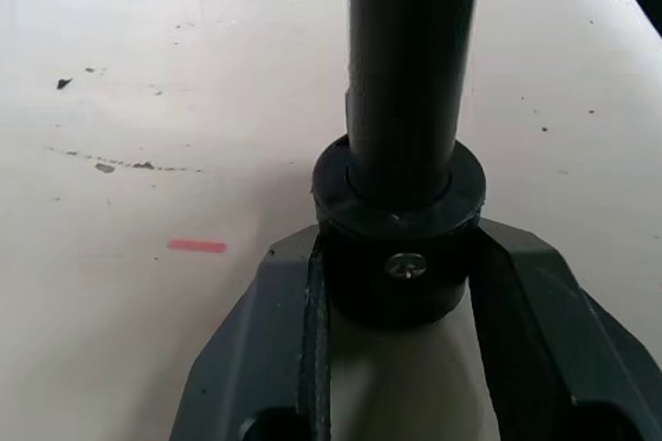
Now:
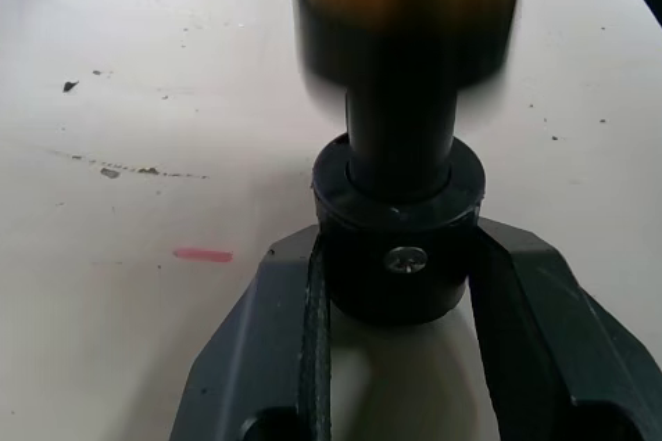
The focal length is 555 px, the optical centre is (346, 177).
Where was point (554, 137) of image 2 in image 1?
[544, 129]
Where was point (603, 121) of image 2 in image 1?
[591, 112]
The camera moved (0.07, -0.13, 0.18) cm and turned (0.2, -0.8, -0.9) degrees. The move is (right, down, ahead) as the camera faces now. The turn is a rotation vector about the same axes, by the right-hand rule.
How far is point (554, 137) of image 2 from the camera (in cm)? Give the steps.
Match in image 1: (544, 129)
Lens distortion: small
Without the rotation = (544, 129) rotated by (-0.2, 0.8, 0.9) degrees = (553, 134)
Disparity in y = 134 - 137 = -3 px, too small to triangulate
Depth ≈ 14.1 cm
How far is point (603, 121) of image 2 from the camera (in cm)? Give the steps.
Match in image 1: (591, 112)
Lens distortion: small
Without the rotation = (591, 112) rotated by (-0.2, 0.8, 0.9) degrees = (601, 117)
Disparity in y = 117 - 121 = -4 px, too small to triangulate
Depth ≈ 14.9 cm
